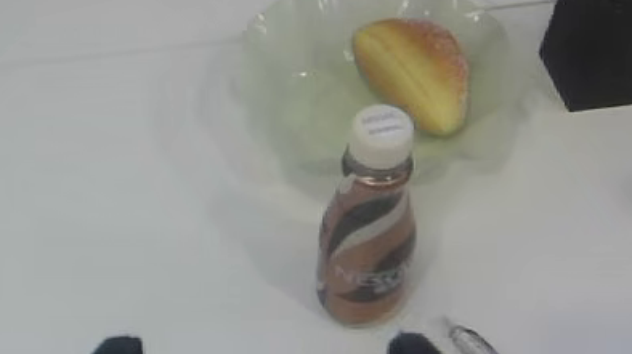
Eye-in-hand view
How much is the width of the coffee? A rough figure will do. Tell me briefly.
5 cm, roughly.
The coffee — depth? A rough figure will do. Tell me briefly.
Roughly 43 cm from the viewpoint.
